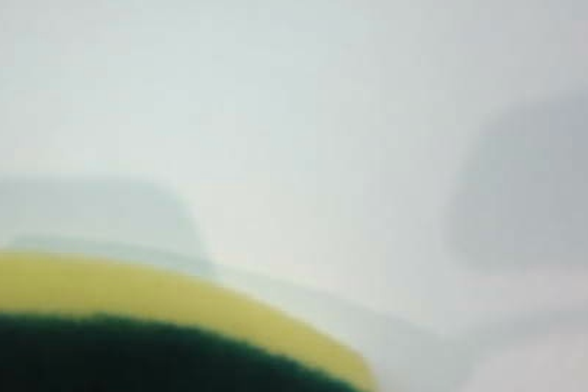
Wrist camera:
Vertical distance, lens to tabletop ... 103 mm
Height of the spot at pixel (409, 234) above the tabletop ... 0 mm
